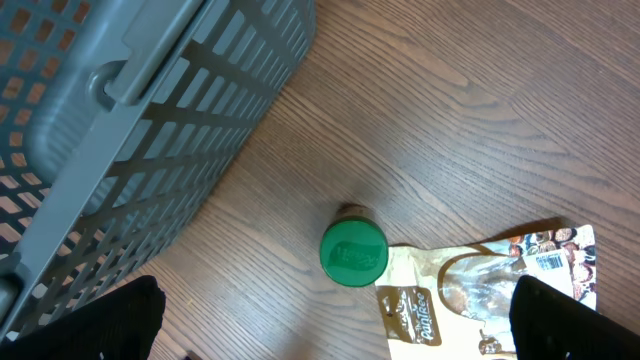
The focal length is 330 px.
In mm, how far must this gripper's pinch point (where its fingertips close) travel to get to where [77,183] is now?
125

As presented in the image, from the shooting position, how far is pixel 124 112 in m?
0.14

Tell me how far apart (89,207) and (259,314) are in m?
0.29

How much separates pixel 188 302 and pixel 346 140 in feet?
0.98

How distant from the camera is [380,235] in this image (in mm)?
309

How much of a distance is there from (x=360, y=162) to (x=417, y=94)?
0.329 feet

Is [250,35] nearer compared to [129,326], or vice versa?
[129,326]

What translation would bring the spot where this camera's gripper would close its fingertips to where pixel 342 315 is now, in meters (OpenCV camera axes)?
(0.027, 0.132, 0.305)

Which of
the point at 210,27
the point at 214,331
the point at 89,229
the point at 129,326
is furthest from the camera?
the point at 214,331

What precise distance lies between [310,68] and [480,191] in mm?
241

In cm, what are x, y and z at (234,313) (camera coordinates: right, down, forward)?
(-11.4, 17.2, 42.2)

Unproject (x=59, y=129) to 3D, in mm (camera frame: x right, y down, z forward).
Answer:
(-342, -68, 420)

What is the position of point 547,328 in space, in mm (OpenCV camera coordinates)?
(47, 31, 67)

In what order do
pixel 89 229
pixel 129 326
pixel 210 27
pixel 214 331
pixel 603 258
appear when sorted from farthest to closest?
pixel 214 331, pixel 603 258, pixel 89 229, pixel 210 27, pixel 129 326

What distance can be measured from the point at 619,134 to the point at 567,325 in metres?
0.39

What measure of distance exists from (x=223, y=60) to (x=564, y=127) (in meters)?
0.36

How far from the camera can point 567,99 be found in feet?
1.13

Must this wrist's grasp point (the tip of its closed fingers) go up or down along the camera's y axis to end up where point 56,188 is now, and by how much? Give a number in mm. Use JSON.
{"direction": "up", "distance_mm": 30}

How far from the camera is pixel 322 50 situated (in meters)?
0.38

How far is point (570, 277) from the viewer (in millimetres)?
348

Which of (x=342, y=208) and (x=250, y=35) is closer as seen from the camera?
(x=250, y=35)

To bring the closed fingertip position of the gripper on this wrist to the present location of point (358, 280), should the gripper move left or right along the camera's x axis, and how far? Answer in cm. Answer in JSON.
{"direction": "right", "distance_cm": 3.7}

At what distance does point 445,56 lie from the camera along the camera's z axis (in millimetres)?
360

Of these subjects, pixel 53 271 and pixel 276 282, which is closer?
pixel 53 271

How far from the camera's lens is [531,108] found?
13.84 inches

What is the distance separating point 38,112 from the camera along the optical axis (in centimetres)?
40.4

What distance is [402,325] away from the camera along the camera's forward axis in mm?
390
